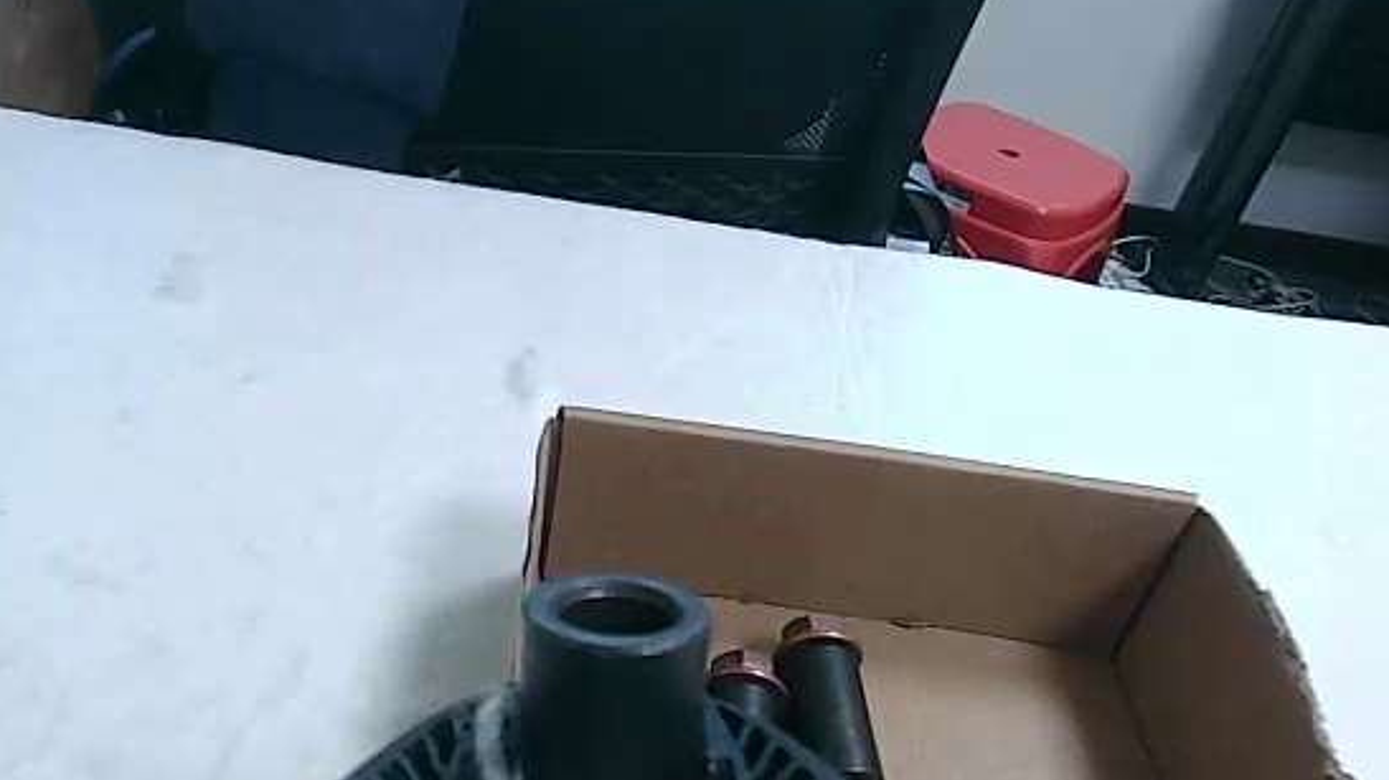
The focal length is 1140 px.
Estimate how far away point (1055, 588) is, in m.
0.290
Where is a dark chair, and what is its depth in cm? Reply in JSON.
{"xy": [575, 31], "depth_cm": 59.5}
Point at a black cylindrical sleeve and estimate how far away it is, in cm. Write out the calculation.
Pixel: (615, 692)
Edges: (520, 760), (700, 773)
Span in pixels = √((700 − 520)² + (773 − 760)²) = 180 px
Real span ≈ 1.9 cm
Depth = focal length × real span ÷ span in pixels = 1140 × 1.9 ÷ 180 = 12.0 cm
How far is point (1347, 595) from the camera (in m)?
0.338
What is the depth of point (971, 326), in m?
0.424
